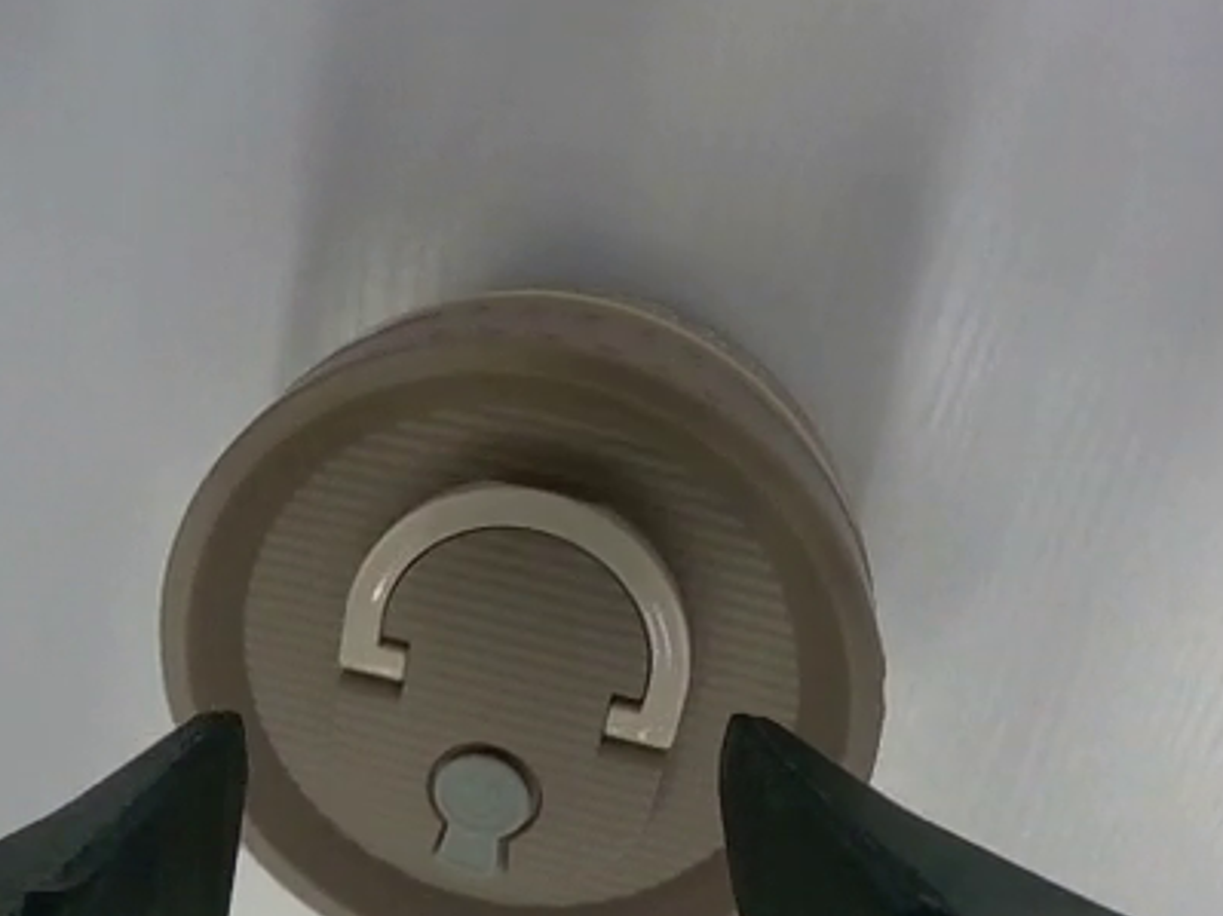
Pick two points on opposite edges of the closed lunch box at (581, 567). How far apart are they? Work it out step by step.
Actual size ≈ 11.1 cm
Edge pixels: (313, 904), (743, 365)
Size in pixels = √((743 − 313)² + (904 − 365)²) = 690 px
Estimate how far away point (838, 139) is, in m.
0.212
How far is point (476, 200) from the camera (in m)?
0.228
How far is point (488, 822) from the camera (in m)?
0.185
